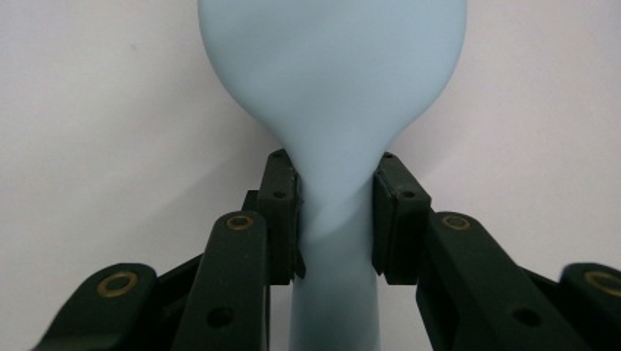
Operator: Distance between point (180, 66) and the narrow handle at pixel (336, 220) please
[mm] Tell me briefly.
Robot: approx 99 millimetres
Operator: Point (60, 186) is it farther from camera than the narrow handle at pixel (336, 220)?
Robot: yes
Operator: If you measured from the camera, would point (387, 187) or point (180, 66) be closer? Tell me briefly.
Robot: Going with point (387, 187).
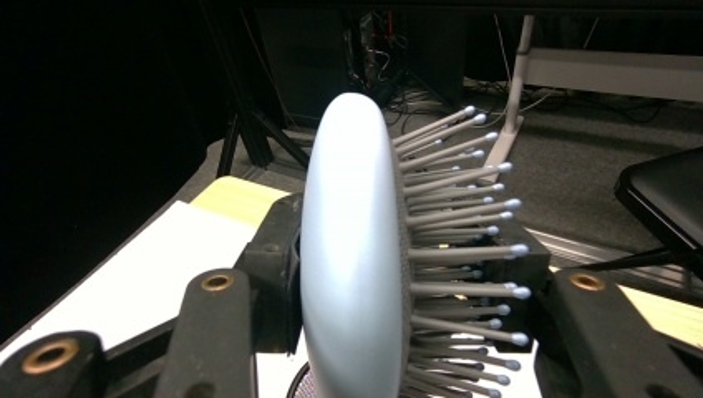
Operator: Distance between point (201, 24) and point (347, 373) please
[mm] Tell me briefly.
Robot: approx 1447 millimetres
Operator: Point (347, 373) is it farther from camera than point (382, 98)?
Robot: no
Operator: If you measured from the camera, would point (201, 24) or point (441, 320) be closer? Tell me briefly.
Robot: Going with point (441, 320).
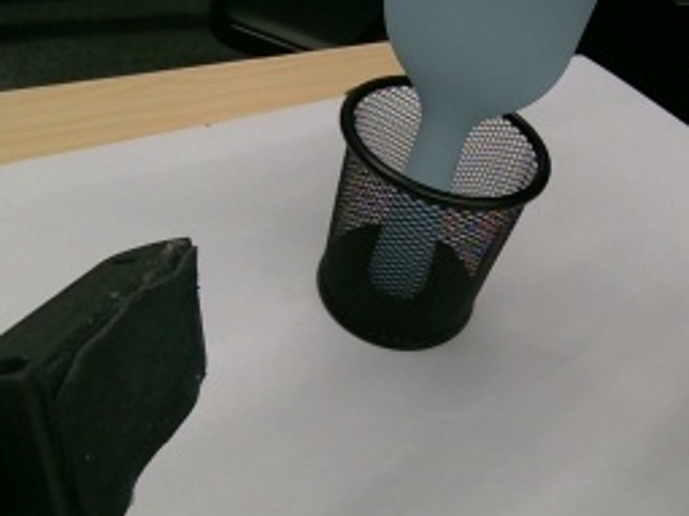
Operator: Distance between point (144, 439) and point (398, 1) please
[mm] Tell me briefly.
Robot: approx 174 millimetres
Operator: Point (684, 398) is it farther from camera than point (185, 122)?
Robot: no
Operator: If you measured from the camera, would point (398, 1) or point (222, 136) be closer? Tell me briefly.
Robot: Going with point (398, 1).
